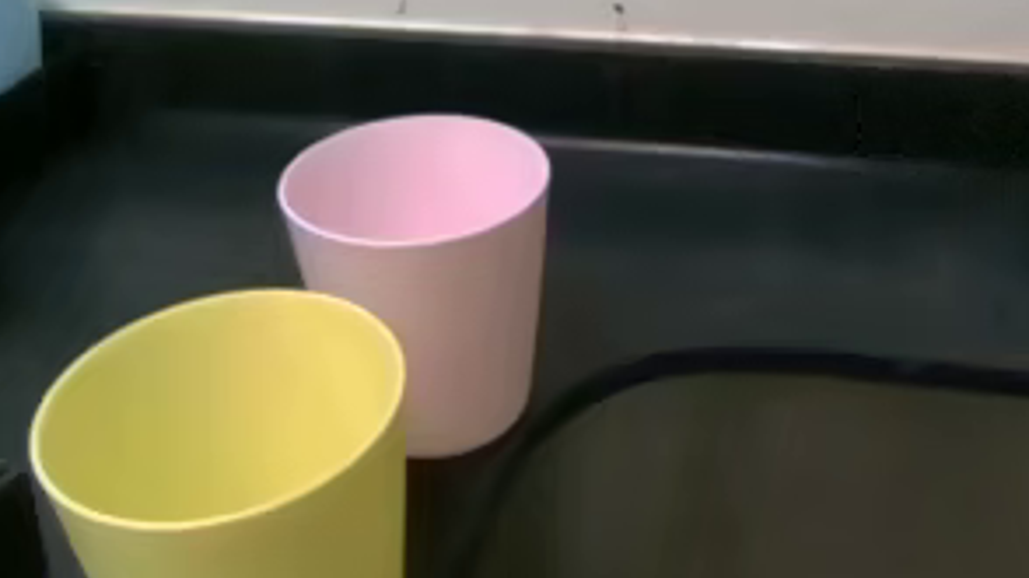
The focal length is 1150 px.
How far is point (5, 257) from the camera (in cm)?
43.7
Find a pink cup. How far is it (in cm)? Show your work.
Pixel: (411, 194)
Opposite edges: (414, 117), (414, 453)
Size in pixels = 453 - 117 = 336 px
Actual size: about 9.8 cm
Distance = focal length * actual size / size in pixels = 1150 * 9.8 / 336 = 33.5 cm
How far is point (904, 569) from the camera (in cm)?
30.3
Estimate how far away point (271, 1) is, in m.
0.524
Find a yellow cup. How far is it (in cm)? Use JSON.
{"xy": [218, 446], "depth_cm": 27.5}
